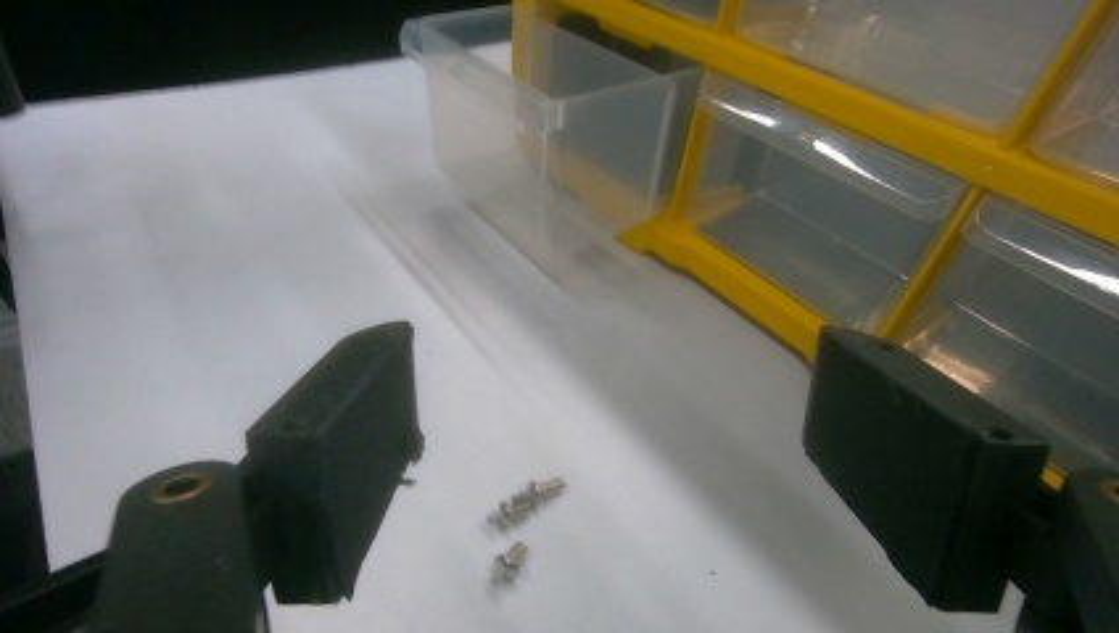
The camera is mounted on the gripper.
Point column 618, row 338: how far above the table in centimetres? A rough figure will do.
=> Its height is 0 centimetres.
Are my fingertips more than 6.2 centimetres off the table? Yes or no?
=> yes
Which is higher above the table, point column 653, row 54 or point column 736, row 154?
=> It's point column 653, row 54.
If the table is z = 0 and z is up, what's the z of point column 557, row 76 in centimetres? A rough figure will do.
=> It's 7 centimetres up.
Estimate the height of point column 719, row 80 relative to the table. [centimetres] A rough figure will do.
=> Its height is 10 centimetres.
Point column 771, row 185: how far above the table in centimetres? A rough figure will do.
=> It's 6 centimetres up.
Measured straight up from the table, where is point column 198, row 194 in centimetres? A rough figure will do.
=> It's 0 centimetres up.
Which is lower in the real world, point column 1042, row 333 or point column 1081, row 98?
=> It's point column 1042, row 333.
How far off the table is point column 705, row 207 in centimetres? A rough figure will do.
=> It's 3 centimetres up.
